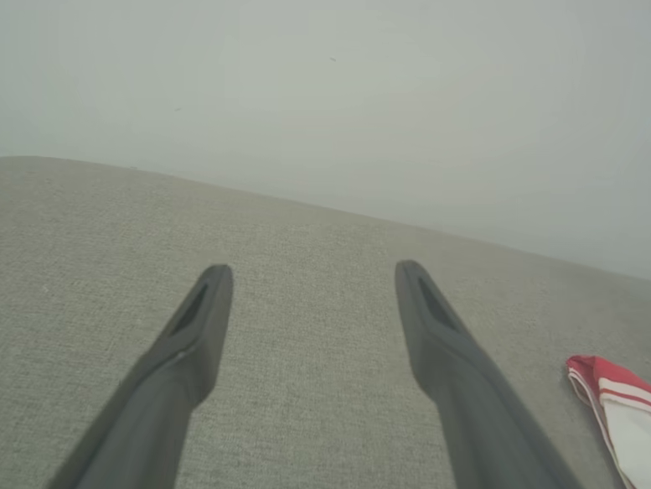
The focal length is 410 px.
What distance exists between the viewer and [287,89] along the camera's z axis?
62.1 cm

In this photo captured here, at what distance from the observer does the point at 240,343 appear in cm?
27.0

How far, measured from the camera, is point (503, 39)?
1.928 ft

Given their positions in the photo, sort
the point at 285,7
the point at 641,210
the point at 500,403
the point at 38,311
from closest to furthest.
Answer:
the point at 500,403 → the point at 38,311 → the point at 285,7 → the point at 641,210

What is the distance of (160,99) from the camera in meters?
0.630

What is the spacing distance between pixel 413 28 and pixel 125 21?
408mm

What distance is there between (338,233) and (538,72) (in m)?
0.429

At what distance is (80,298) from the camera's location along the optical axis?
0.274 m

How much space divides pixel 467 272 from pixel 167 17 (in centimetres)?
53.0

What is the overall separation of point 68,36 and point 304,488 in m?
0.672

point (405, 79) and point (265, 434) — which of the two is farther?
point (405, 79)

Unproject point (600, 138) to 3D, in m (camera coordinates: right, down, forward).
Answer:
(0.450, -0.174, 0.656)

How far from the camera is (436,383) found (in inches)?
3.09

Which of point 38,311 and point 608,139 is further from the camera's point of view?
point 608,139

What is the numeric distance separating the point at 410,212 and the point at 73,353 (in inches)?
22.42

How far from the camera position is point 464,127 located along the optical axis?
2.119 feet

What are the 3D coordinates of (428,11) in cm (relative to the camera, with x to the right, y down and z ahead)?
(14.5, -32.9, 57.1)

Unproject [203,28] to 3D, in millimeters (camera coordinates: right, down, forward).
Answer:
(-173, -306, 582)

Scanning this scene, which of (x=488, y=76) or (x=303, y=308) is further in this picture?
(x=488, y=76)

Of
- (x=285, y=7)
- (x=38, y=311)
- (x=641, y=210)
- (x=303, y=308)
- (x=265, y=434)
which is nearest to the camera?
(x=265, y=434)

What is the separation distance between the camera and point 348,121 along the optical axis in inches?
25.26

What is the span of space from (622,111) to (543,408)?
0.581 m

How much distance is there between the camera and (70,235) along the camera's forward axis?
334 millimetres
